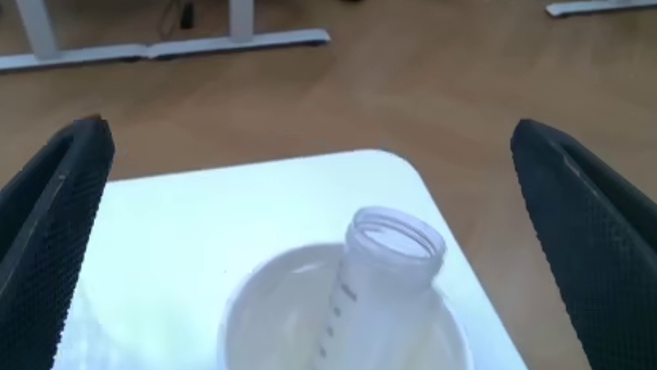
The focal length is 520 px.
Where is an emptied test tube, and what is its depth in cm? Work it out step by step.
Pixel: (393, 257)
Endpoints: (329, 312), (414, 338)
Size in pixels = sqrt((414 - 329)^2 + (338 - 312)^2) = 89 px
True size ≈ 2.9 cm
Depth = focal length * true size / size in pixels = 520 * 2.9 / 89 = 16.9 cm
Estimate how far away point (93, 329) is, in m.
0.25
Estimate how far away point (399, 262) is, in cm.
17.0
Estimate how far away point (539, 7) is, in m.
1.97
